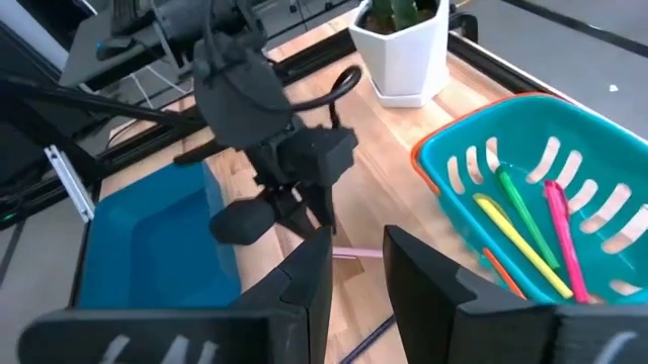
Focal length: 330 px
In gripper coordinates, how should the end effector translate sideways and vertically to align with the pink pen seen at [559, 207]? right by 9 in; down by 4 in
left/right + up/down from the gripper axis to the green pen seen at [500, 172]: right by 8 in; down by 3 in
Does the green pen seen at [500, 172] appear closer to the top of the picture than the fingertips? yes
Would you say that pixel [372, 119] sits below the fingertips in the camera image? no
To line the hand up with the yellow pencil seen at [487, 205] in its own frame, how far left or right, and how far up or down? right by 7 in; down by 4 in
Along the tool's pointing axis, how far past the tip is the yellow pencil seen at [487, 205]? 10 in
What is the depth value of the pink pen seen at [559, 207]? 14 in
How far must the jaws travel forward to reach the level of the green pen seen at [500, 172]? 11 in
